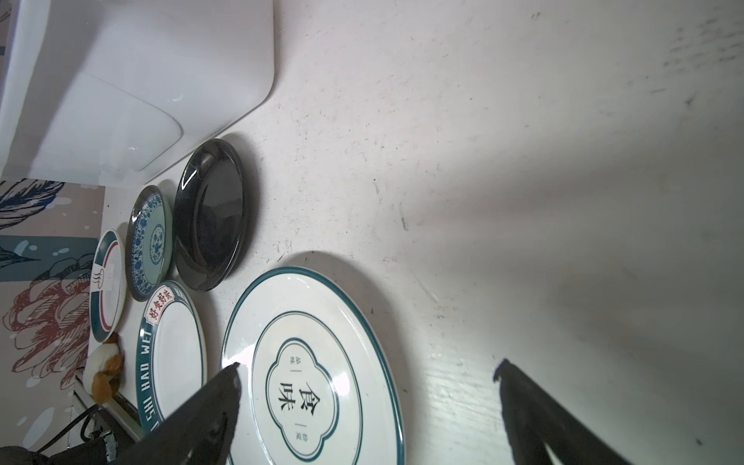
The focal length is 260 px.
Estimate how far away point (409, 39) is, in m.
0.176
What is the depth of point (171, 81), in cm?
20.4
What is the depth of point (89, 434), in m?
0.443
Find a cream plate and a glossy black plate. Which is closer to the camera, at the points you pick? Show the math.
Cream plate: pixel (319, 414), depth ≈ 18.9 cm
Glossy black plate: pixel (210, 209), depth ≈ 29.7 cm
Compare the depths: 18.9 < 29.7
Closer: cream plate
